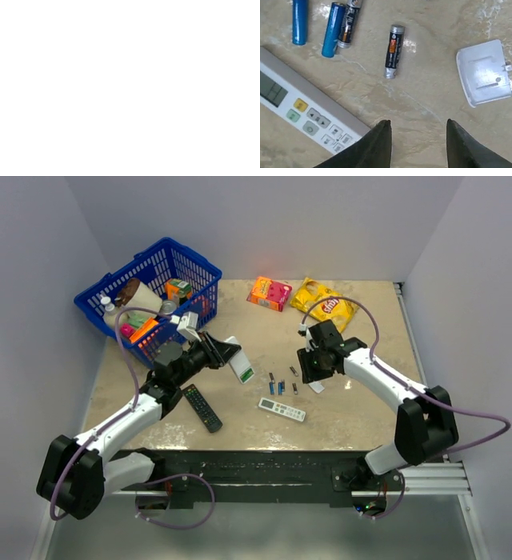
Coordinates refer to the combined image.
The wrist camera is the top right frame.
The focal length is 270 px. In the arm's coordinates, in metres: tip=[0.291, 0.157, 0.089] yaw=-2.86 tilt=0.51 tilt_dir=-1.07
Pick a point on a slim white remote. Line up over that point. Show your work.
Slim white remote: pixel (299, 102)
Going straight down, the gripper lands at: (430, 80)
Offset right in the picture ≈ -0.106 m
Offset up in the picture ≈ -0.016 m
Picture right, in the arm's axes = (cos(yaw), sin(yaw)) = (cos(-2.86), sin(-2.86)) = (-0.961, -0.278)
Picture up, in the arm's axes = (-sin(yaw), cos(yaw)) = (0.278, -0.961)
Move = offset right · picture right + offset up · picture up = -0.106 · (-0.961, -0.278) + (-0.016) · (0.278, -0.961) = (0.097, 0.045) m
Goal = tip + move = (0.291, 0.157) + (0.097, 0.045) = (0.388, 0.202) m
Distance to move = √(0.097² + 0.045²) = 0.107 m
Lined up already (within 0.02 m)? 0.107 ≥ 0.02, so no
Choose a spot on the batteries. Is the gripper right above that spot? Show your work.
Batteries: pixel (351, 19)
Going straight down, the gripper lands at: (430, 80)
Offset right in the picture ≈ -0.057 m
Offset up in the picture ≈ 0.050 m
Picture right, in the arm's axes = (cos(yaw), sin(yaw)) = (cos(-2.86), sin(-2.86)) = (-0.961, -0.278)
Picture up, in the arm's axes = (-sin(yaw), cos(yaw)) = (0.278, -0.961)
Move = offset right · picture right + offset up · picture up = -0.057 · (-0.961, -0.278) + 0.050 · (0.278, -0.961) = (0.069, -0.032) m
Goal = tip + move = (0.291, 0.157) + (0.069, -0.032) = (0.360, 0.125) m
Distance to move = √(0.069² + (-0.032)²) = 0.076 m
Lined up (within 0.02 m)? 0.076 ≥ 0.02, so no
